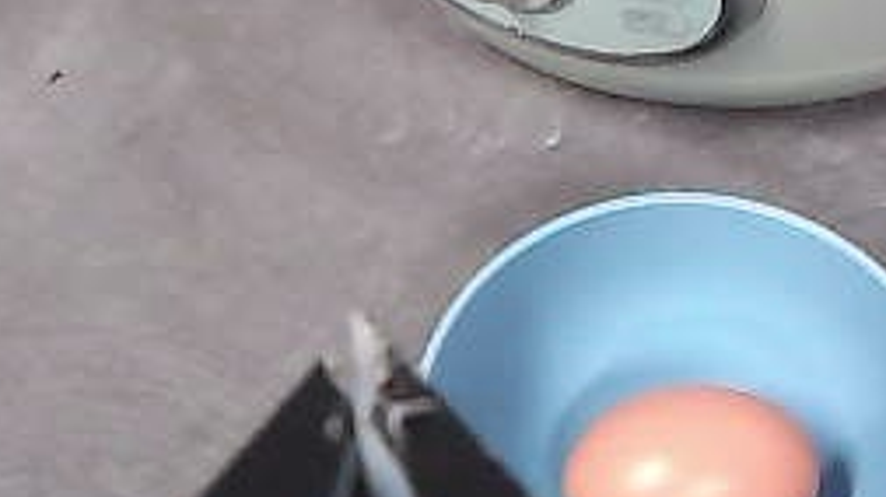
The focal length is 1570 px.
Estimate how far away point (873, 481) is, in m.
0.362
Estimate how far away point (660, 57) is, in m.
0.418
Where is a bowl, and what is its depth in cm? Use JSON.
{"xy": [863, 313], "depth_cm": 37.0}
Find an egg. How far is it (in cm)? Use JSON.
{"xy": [688, 477], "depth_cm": 36.1}
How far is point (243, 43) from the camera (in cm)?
52.5
